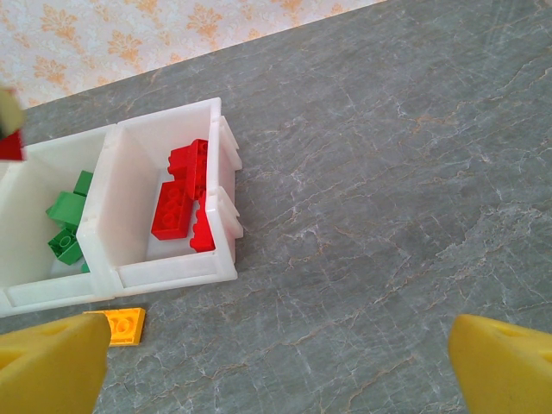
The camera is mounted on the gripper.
Query: Measure the gap from the fingertips to the orange lego at 125,321.
Result: ~27.2 centimetres
Query: right of the claw: the green lego at 64,245?
Result: nope
Query: If the gripper were to line up with the green brick at 79,185, would it shift left or right?
Result: left
Query: What depth does the camera see the green lego at 64,245 at?
Result: ~36.8 centimetres
